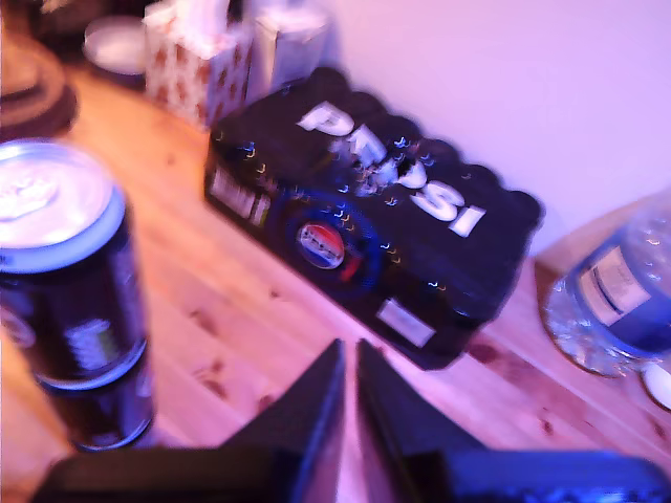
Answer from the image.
The distance from the camera to the spot at pixel 338,354 is 11.9 cm.
The distance from the camera to the spot at pixel 454,174 is 62.3 cm.
The distance from the camera to the spot at pixel 503,440 is 54.7 cm.
The distance from the camera to the spot at pixel 339,368 is 11.3 cm.
The distance from the camera to the spot at pixel 588,241 is 67.2 cm.
The distance from the camera to the spot at pixel 156,175 is 63.7 cm.
The spot at pixel 581,436 is at a depth of 57.8 cm.
The Euclidean distance from the spot at pixel 156,175 to the spot at pixel 503,440 measures 54.6 cm.
